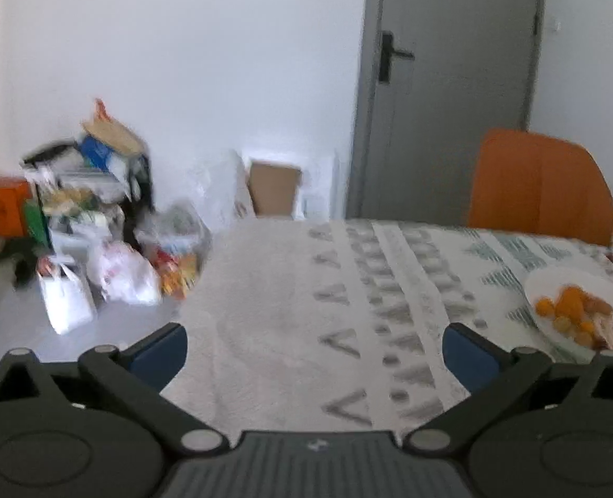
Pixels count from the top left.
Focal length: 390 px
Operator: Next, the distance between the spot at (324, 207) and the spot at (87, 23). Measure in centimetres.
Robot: Approximately 158.7 cm.
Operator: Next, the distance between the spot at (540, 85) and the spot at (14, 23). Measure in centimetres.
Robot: Approximately 286.9 cm.
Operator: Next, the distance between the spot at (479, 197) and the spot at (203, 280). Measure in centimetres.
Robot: Approximately 64.2 cm.
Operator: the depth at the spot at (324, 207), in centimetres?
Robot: Approximately 191.5 cm.
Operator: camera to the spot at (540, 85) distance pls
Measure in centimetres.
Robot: Approximately 153.5 cm.
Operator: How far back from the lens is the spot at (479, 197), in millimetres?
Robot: Approximately 824 mm.
